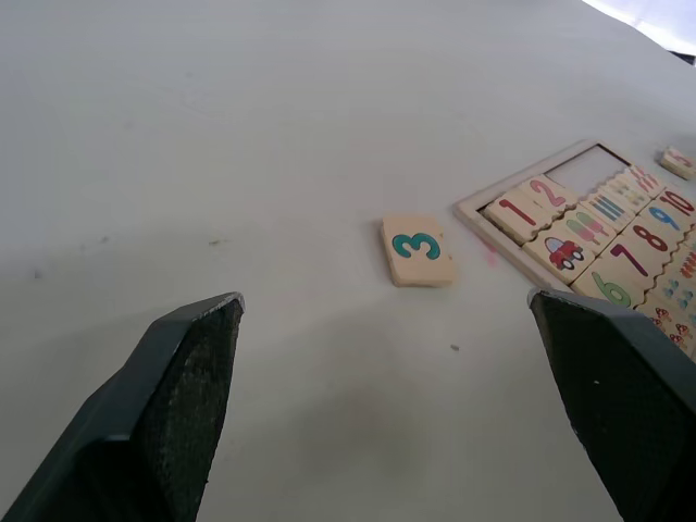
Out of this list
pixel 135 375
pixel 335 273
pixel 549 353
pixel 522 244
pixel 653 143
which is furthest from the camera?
pixel 653 143

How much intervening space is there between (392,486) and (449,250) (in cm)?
10.7

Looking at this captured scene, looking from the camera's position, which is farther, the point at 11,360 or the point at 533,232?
the point at 533,232

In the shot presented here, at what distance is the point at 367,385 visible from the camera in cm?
13.6

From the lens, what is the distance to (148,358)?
0.212ft

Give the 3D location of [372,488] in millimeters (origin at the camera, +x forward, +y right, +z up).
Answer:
(114, 6, -61)

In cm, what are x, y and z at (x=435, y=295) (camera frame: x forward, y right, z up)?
(17.2, 3.5, -1.4)

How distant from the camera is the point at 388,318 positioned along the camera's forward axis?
15.7cm

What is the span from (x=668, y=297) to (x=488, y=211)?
99mm

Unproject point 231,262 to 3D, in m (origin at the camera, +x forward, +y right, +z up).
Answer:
(0.152, -0.042, -0.001)

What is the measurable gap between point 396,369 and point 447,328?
1.18 inches

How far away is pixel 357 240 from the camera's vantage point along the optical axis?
0.179m

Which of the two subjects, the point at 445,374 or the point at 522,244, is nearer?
the point at 445,374

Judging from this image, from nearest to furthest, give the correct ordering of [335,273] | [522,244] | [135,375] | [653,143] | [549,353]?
[135,375] → [549,353] → [335,273] → [522,244] → [653,143]

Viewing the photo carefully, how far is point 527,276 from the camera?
19.7cm

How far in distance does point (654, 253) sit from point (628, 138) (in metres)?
0.174

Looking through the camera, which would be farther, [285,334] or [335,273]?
[335,273]

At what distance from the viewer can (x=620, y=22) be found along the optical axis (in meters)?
0.727

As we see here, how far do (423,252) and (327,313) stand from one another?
0.054 meters

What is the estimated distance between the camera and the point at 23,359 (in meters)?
0.111

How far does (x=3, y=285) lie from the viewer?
0.402 ft

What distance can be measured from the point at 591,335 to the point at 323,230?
11.7 centimetres

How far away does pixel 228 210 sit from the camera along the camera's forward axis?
16.8 cm
